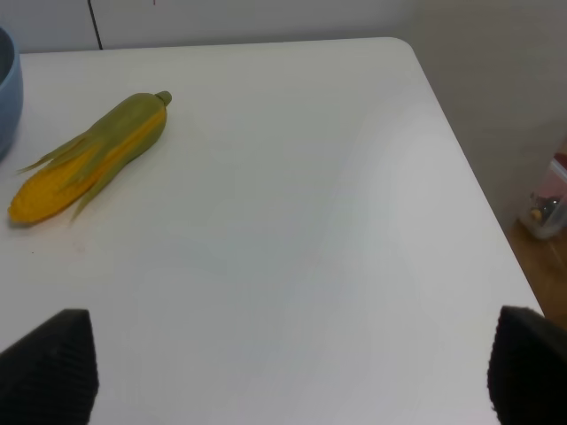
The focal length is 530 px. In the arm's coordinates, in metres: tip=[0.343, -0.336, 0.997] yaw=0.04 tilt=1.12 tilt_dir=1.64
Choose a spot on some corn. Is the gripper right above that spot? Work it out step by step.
Corn: at (85, 164)
Where the gripper would land: below the image
Error right in the image: about -0.193 m
Error up in the image: about 0.300 m
Image right, in the arm's axes = (cos(yaw), sin(yaw)) = (cos(0.04), sin(0.04)) = (0.999, 0.040)
Image up, in the arm's axes = (-sin(yaw), cos(yaw)) = (-0.040, 0.999)
Move = error right * image right + error up * image up = -0.193 * (0.999, 0.040) + 0.300 * (-0.040, 0.999) = (-0.205, 0.292) m
New position = tip + move = (0.343, -0.336) + (-0.205, 0.292) = (0.138, -0.044) m
Length of the move = sqrt((-0.205)^2 + 0.292^2) = 0.357 m
Lined up (within 0.02 m)? 0.357 >= 0.02, so no
